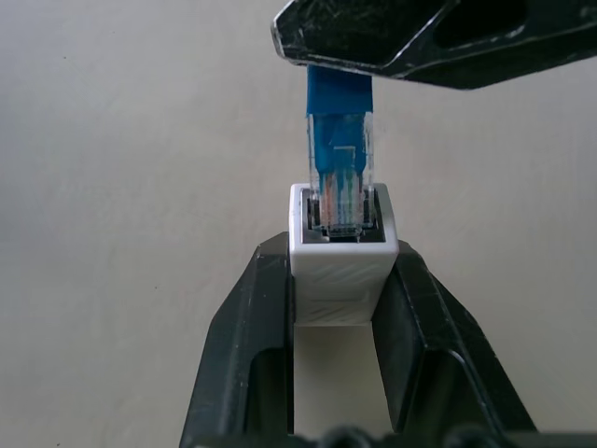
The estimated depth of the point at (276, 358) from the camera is six centimetres.
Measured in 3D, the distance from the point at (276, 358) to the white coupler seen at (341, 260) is two centimetres.
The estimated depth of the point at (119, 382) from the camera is nine centimetres.
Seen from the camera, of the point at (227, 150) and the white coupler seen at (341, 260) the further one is the point at (227, 150).
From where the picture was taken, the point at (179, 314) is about ten centimetres away.
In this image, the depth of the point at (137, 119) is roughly twelve centimetres.
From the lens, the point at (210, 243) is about eleven centimetres away.
